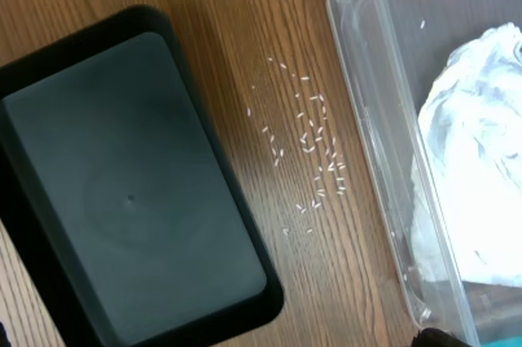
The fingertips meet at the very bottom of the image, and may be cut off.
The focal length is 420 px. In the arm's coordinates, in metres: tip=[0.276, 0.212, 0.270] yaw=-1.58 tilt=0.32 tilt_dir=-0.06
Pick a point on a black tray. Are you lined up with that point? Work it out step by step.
Black tray: pixel (83, 126)
Going straight down, the gripper lands at: (206, 193)
Gap right in the picture ≈ -0.107 m
Gap up in the picture ≈ 0.057 m
Picture right, in the arm's axes = (cos(yaw), sin(yaw)) = (cos(-1.58), sin(-1.58)) = (-0.009, -1.000)
Picture up, in the arm's axes = (-sin(yaw), cos(yaw)) = (1.000, -0.009)
Move = gap right × picture right + gap up × picture up = -0.107 × (-0.009, -1.000) + 0.057 × (1.000, -0.009) = (0.058, 0.106) m
Target = tip + move = (0.276, 0.212) + (0.058, 0.106) = (0.334, 0.318) m
Distance to move = √(0.058² + 0.106²) = 0.121 m
Lined up (within 0.02 m)? 0.121 ≥ 0.02, so no
